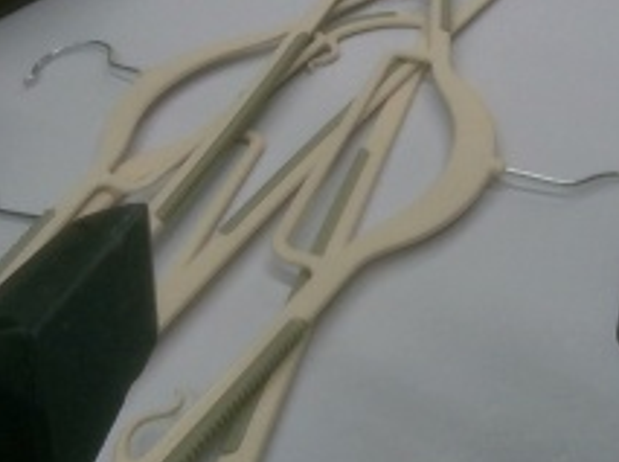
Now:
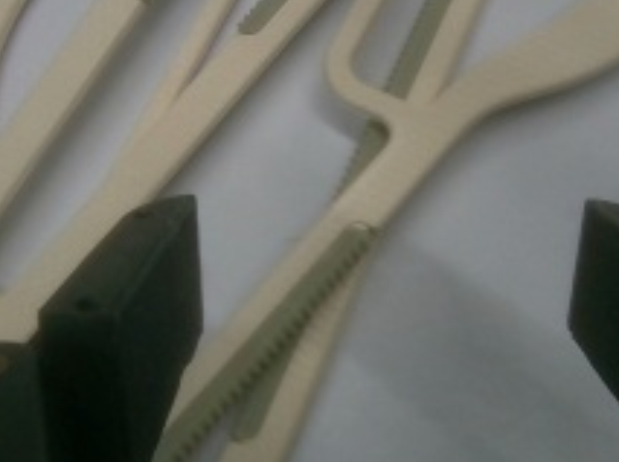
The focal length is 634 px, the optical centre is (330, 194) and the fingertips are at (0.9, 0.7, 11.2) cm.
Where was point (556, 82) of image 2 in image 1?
[408, 238]
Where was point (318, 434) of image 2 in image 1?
[277, 446]
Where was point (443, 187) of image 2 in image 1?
[348, 301]
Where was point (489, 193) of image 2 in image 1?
[376, 301]
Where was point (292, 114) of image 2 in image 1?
[253, 273]
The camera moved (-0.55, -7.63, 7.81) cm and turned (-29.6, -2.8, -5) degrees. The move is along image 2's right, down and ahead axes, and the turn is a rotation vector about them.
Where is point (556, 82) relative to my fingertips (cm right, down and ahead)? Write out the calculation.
In image 1: (408, 238)
Lens distortion: small
Corrected for the turn = (408, 238) rotated by (29.6, 2.8, 5) degrees = (461, -101)
Parallax in y = -101 − 82 = -183 px
Pixels from centre = -101 − 194 = -295 px
Depth = (focal length × move down − pixels from centre × move ahead) ÷ parallax = (634 × (-7.63) − (-295) × 7.81) ÷ (-183) = (-4837.42 − (-2303.95)) ÷ (-183) = -2533.47 ÷ (-183) = 13.8 cm
Right of the camera = (x − centre x) × depth ÷ focal length = (556 − 330) × 13.8 ÷ 634 = 4.9 cm
Down from the camera = (y − centre y) × depth ÷ focal length = (82 − 194) × 13.8 ÷ 634 = -2.4 cm
Offset = (right, down, depth) − fingertips = (4.9, -2.4, 13.8) − (0.9, 0.7, 11.2) = (4.0, -3.1, 2.6) cm
Between the fingers? no
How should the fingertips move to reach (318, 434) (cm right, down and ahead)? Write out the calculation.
In image 1: (277, 446)
Lens distortion: small
Corrected for the turn = (277, 446) rotated by (29.6, 2.8, 5) degrees = (305, 102)
Parallax in y = 102 − 434 = -332 px
Pixels from centre = 102 − 194 = -92 px
Depth = (focal length × move down − pixels from centre × move ahead) ÷ parallax = (634 × (-7.63) − (-92) × 7.81) ÷ (-332) = (-4837.42 − (-718.52)) ÷ (-332) = -4118.9 ÷ (-332) = 12.4 cm
Right of the camera = (x − centre x) × depth ÷ focal length = (318 − 330) × 12.4 ÷ 634 = -0.2 cm
Down from the camera = (y − centre y) × depth ÷ focal length = (434 − 194) × 12.4 ÷ 634 = 4.7 cm
Offset = (right, down, depth) − fingertips = (-0.2, 4.7, 12.4) − (0.9, 0.7, 11.2) = (-1.1, 4.0, 1.2) cm
Between the fingers? no
